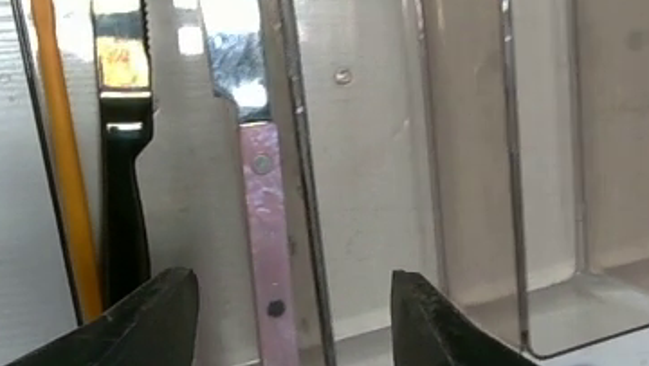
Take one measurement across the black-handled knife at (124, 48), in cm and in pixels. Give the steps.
Real span ≈ 1.8 cm
Endpoints: (96, 50), (147, 48)
Span in the image = √((147 − 96)² + (50 − 48)²) = 51 px
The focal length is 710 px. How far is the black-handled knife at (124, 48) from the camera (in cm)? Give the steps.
Depth = focal length × real span ÷ span in the image = 710 × 1.8 ÷ 51 = 25.1 cm
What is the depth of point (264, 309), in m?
0.22
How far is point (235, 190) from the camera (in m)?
0.28
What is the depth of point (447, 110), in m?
0.31
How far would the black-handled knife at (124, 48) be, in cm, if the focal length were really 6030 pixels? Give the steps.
Depth = focal length × real span ÷ span in the image = 6030 × 1.8 ÷ 51 = 212.8 cm
